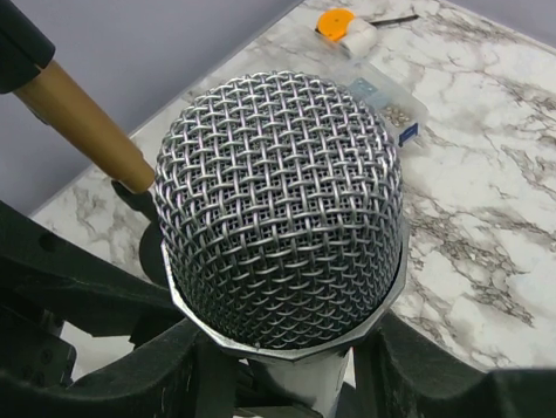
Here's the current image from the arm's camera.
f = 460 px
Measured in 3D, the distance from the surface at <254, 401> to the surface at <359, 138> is 10.2 cm.
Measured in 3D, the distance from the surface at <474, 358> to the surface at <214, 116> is 43.3 cm.
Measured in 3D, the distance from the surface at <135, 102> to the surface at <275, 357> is 67.9 cm.
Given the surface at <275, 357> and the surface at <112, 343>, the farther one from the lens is the surface at <112, 343>.
